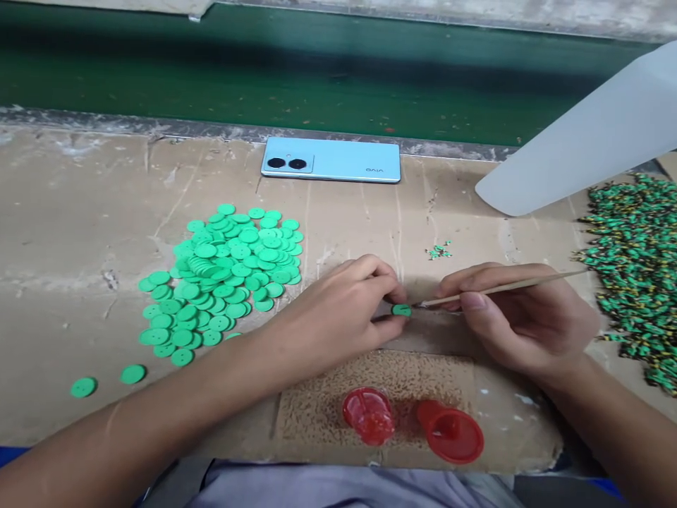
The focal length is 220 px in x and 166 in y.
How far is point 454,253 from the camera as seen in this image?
0.240m

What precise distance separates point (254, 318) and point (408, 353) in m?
0.145

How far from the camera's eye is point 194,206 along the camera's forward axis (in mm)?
236

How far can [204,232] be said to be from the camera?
21.7 centimetres

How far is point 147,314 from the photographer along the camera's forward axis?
194mm

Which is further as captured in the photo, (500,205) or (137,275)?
(500,205)

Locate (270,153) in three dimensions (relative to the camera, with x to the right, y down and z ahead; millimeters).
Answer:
(-81, -158, 259)

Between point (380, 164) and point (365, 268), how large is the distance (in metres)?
0.180

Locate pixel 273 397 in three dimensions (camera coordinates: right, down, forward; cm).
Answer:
(-5.4, 15.7, 17.8)

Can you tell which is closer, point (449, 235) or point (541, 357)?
point (541, 357)

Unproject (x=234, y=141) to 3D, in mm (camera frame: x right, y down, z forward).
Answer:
(-128, -184, 268)

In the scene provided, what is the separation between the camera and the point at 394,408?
0.181m

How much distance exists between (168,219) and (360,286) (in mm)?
227

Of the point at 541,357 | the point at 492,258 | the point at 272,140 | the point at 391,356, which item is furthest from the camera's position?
the point at 272,140

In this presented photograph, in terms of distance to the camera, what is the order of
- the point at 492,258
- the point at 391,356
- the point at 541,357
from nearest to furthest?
the point at 541,357 < the point at 391,356 < the point at 492,258

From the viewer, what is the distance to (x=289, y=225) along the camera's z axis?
23.5 centimetres

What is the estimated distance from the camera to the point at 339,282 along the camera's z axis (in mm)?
164

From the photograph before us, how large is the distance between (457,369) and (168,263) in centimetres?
29.9

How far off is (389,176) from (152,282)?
0.288 metres

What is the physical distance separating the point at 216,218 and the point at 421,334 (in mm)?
255

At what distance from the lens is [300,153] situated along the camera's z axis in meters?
0.263

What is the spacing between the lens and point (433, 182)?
27.4 centimetres

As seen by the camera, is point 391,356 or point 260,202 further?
point 260,202
